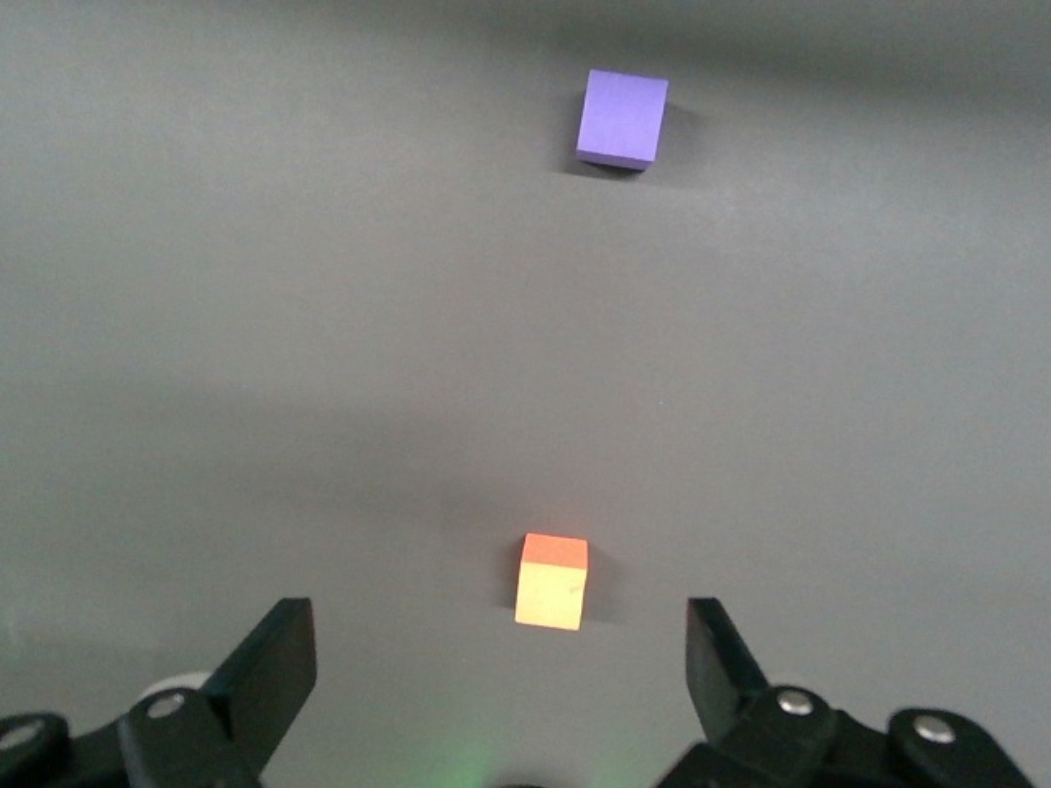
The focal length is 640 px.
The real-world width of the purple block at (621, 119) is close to 6 centimetres.
